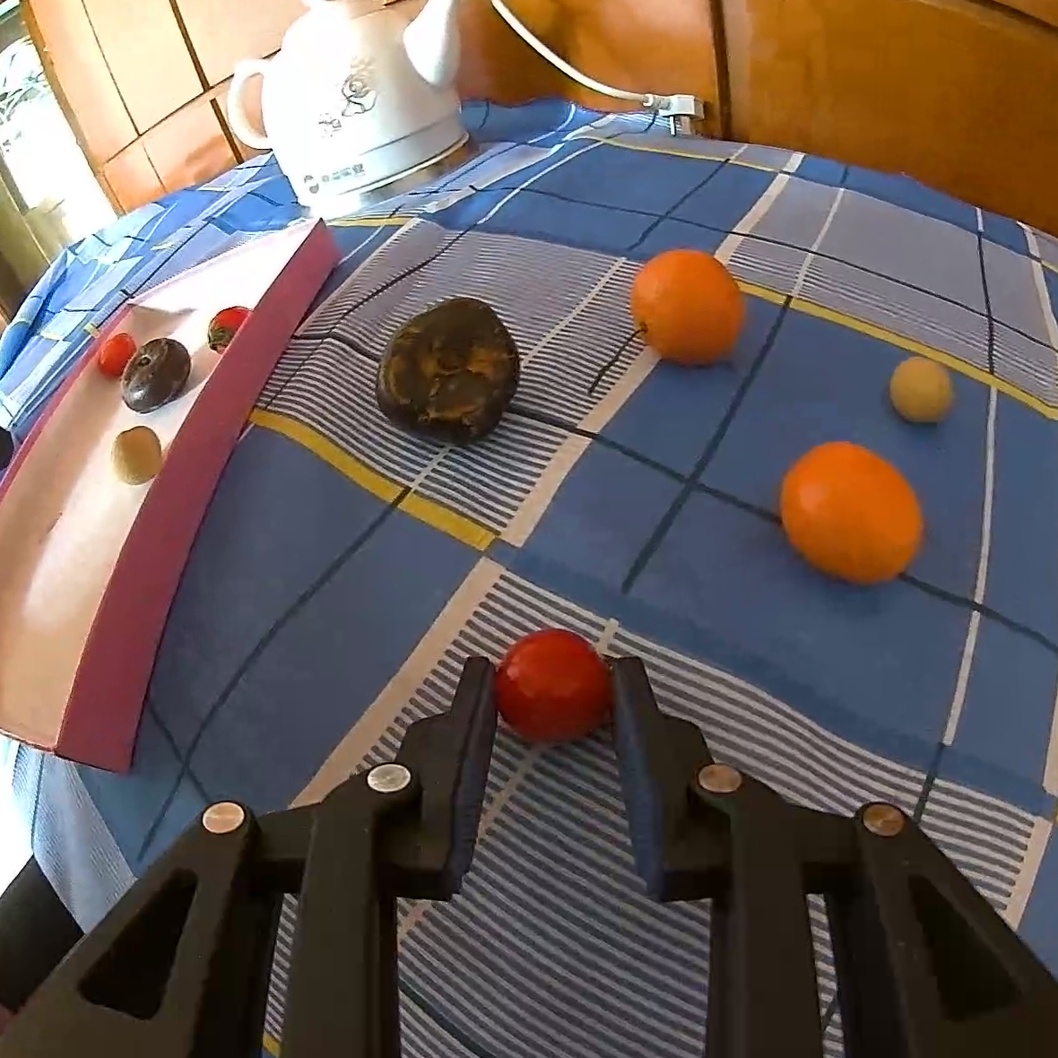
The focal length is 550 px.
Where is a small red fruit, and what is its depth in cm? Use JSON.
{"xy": [553, 683], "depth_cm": 11.1}
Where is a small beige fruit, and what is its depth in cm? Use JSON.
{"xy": [921, 387], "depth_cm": 15.1}
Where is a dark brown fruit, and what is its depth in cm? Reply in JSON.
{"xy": [448, 369], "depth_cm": 16.9}
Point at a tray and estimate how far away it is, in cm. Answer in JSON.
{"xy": [188, 475], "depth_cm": 17.0}
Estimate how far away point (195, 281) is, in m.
0.29
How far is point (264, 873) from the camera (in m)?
0.06
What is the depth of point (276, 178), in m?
0.42
